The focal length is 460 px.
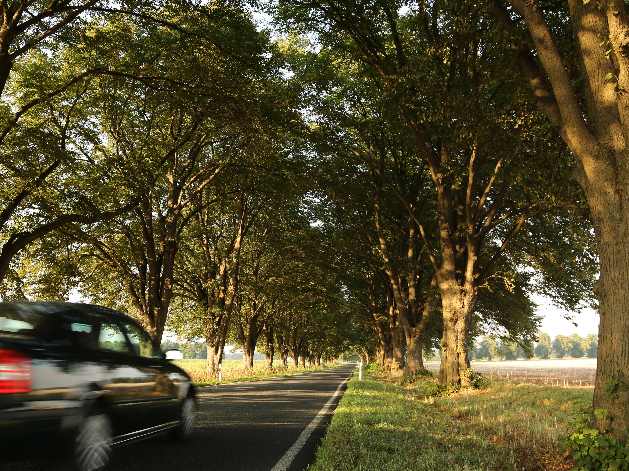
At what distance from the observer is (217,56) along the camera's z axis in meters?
12.0

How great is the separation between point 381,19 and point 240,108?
473cm

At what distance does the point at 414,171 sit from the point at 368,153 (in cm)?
245

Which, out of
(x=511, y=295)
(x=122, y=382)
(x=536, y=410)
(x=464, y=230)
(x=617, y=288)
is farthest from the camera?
(x=511, y=295)

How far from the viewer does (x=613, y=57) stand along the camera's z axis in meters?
5.59

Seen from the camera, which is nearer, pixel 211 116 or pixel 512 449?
pixel 512 449

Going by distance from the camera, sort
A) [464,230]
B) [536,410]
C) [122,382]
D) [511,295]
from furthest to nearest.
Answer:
[511,295]
[464,230]
[536,410]
[122,382]

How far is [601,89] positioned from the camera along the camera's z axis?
5.64 metres

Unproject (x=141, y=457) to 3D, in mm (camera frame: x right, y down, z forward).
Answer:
(-1965, 2514, 5009)

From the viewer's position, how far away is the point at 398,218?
877 inches

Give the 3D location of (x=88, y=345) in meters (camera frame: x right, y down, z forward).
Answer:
(-2.18, 1.06, 4.23)

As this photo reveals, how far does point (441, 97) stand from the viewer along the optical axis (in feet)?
35.7

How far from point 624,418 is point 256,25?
14410 millimetres

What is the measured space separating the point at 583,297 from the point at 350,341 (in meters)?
46.9

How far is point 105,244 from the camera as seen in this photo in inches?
742

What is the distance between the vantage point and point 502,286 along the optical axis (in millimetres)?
22667

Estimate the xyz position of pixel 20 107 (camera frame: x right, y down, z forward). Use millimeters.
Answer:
(-9505, -4158, 14070)

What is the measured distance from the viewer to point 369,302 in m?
33.2

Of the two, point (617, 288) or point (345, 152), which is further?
point (345, 152)

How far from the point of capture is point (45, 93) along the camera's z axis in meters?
12.8

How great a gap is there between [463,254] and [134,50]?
488 inches

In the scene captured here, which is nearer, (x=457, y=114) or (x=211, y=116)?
(x=457, y=114)

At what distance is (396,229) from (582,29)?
17.1m
